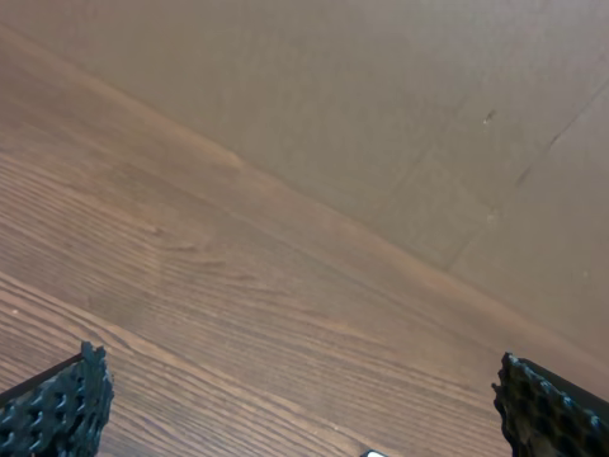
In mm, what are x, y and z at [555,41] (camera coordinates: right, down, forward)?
(321, -240, 521)

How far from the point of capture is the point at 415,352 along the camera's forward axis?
44.2 centimetres

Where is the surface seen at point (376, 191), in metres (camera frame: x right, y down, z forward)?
(0.110, -0.057, 0.630)

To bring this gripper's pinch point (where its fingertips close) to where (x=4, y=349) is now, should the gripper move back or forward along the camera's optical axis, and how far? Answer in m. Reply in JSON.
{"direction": "forward", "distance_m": 0.141}

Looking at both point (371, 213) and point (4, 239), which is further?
point (371, 213)

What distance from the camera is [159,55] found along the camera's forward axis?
569 millimetres

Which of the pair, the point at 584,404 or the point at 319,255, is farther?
the point at 319,255

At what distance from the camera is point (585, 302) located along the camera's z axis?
685 mm

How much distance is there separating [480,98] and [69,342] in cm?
55.0

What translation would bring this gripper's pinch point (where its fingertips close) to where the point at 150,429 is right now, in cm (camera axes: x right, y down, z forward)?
(-9.0, 8.4, 14.6)

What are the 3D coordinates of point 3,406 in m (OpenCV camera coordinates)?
(-0.048, 0.029, 0.066)

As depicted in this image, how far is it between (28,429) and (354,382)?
1.047 ft

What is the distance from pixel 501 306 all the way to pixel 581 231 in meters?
0.17

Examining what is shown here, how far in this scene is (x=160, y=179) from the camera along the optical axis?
18.04 inches

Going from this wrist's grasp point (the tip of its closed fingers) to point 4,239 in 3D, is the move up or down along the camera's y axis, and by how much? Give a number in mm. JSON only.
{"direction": "up", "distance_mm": 26}

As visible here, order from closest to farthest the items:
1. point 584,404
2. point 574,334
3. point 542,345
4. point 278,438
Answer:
point 584,404 → point 278,438 → point 542,345 → point 574,334

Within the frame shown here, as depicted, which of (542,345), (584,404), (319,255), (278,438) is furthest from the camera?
(542,345)

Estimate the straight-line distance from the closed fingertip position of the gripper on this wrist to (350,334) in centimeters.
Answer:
32.6

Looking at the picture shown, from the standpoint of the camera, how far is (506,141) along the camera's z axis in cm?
58.1

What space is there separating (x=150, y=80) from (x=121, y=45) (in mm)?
58

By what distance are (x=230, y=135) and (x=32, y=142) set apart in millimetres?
268

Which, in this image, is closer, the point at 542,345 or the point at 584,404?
the point at 584,404

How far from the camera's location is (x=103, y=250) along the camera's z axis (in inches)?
13.15

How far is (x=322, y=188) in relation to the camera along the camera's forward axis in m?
0.64

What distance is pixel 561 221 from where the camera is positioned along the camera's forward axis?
625 mm

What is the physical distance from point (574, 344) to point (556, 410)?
0.77 m

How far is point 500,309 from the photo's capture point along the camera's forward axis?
2.163ft
